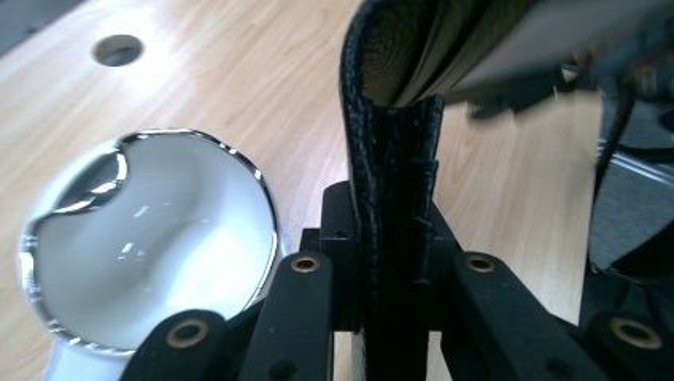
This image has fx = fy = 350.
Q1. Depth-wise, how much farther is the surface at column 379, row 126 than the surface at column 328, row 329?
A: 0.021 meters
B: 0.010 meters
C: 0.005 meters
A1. A: 0.021 meters

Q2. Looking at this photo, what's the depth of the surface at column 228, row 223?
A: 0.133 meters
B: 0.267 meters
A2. B: 0.267 meters

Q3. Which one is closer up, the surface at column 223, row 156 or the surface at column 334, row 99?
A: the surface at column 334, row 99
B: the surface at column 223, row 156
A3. B: the surface at column 223, row 156

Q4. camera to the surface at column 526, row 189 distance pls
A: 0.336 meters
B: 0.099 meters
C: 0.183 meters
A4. A: 0.336 meters

